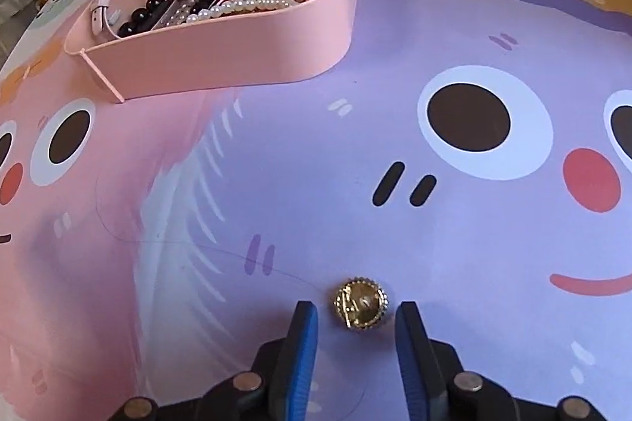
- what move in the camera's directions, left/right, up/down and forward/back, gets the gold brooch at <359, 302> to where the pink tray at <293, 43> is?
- Left by 30 millimeters, up by 111 millimeters and forward by 23 millimeters.
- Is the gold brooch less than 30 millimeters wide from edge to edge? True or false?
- True.
